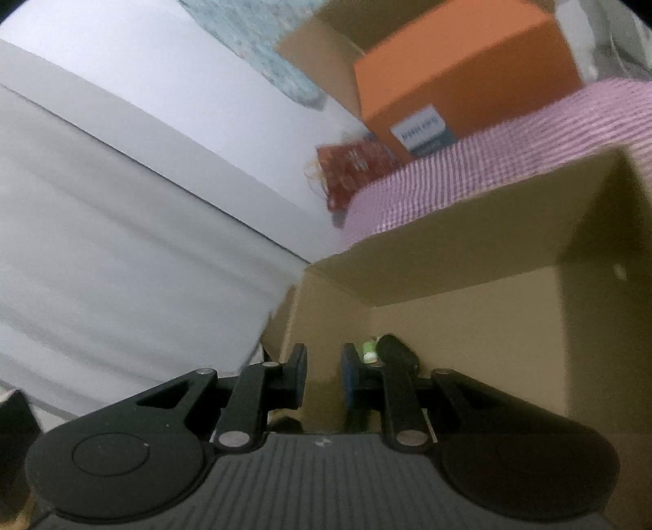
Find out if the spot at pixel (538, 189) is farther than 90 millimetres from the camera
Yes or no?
yes
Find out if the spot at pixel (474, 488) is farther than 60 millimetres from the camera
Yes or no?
no
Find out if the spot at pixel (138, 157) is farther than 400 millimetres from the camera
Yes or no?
yes
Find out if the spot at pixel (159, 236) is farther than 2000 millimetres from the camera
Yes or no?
no
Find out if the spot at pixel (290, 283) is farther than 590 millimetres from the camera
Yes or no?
yes
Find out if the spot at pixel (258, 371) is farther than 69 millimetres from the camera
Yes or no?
yes
